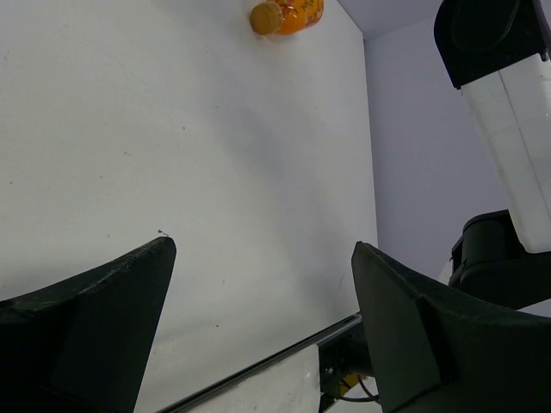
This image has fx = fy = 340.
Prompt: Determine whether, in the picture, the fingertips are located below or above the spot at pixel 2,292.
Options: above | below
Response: above

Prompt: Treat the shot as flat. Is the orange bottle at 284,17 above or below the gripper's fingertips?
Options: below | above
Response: above

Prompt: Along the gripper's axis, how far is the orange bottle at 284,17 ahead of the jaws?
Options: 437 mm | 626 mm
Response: 437 mm

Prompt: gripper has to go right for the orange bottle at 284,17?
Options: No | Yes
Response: Yes

